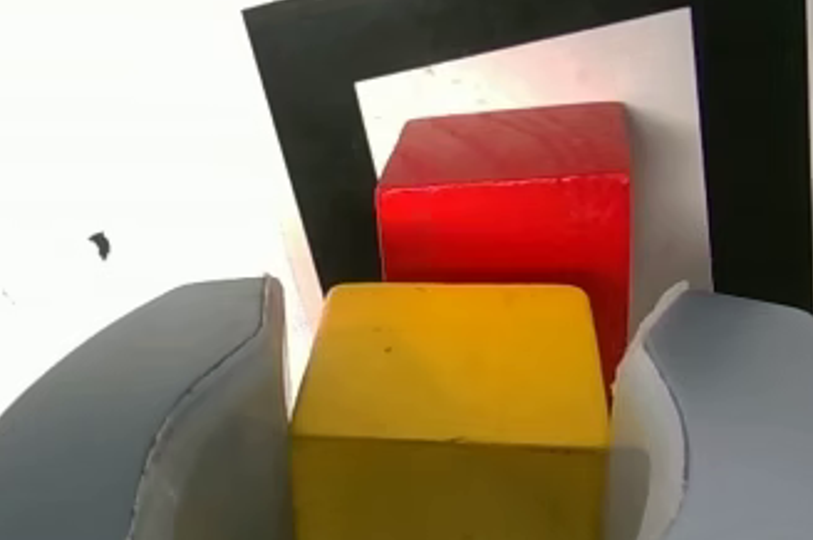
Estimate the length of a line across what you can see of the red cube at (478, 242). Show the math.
Physical size ≈ 4.0 cm
Opposite edges: (380, 242), (633, 242)
Size in pixels = 633 - 380 = 253 px
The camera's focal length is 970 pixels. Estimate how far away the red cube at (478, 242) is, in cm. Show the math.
Depth = focal length · physical size / size in pixels = 970 · 4.0 / 253 = 15.3 cm
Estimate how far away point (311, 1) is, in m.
0.183
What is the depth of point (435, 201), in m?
0.158
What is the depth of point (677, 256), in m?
0.192
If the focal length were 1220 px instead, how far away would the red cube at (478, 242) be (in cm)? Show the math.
Depth = focal length · physical size / size in pixels = 1220 · 4.0 / 253 = 19.3 cm
